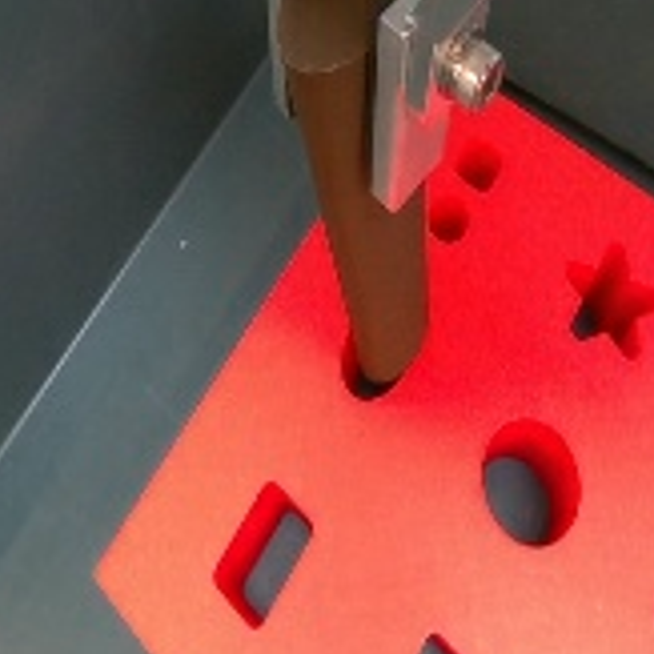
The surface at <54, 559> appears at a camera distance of 29.5 centimeters.
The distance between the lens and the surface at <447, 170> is 27.7 centimeters.
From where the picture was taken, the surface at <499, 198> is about 26.9 centimeters away.
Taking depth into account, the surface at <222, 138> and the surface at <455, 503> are 20.4 centimeters apart.
